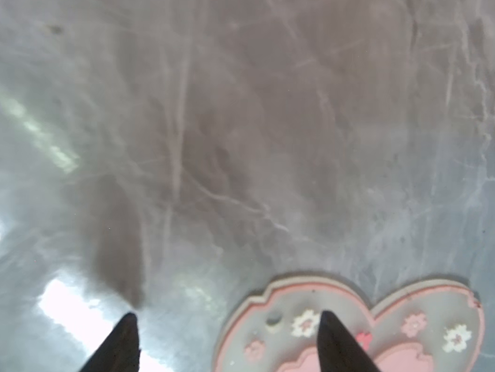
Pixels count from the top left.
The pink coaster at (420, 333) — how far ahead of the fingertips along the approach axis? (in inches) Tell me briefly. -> Still 1.0 inches.
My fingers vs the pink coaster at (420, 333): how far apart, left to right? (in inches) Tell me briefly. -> Probably 3.3 inches right.
